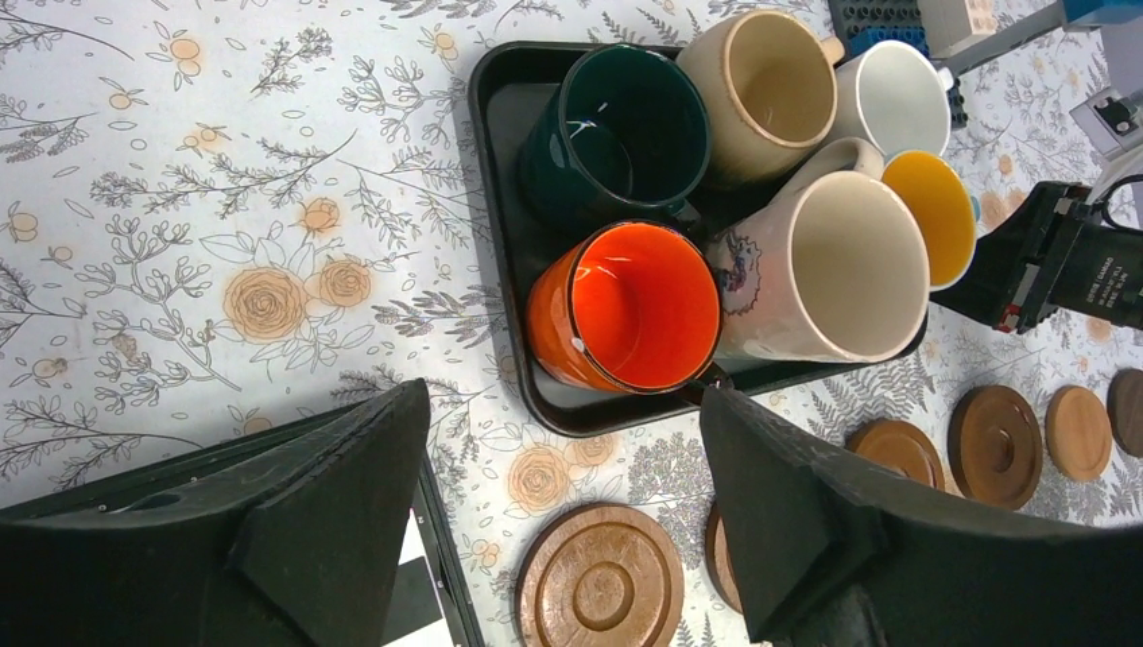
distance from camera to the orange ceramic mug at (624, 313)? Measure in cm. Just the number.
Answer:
36.5
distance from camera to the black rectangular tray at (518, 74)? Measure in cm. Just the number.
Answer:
36.5
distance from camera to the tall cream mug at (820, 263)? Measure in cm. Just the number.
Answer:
33.9
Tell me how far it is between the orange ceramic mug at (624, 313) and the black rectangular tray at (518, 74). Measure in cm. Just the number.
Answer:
16.5
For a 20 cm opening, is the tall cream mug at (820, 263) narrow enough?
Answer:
Yes
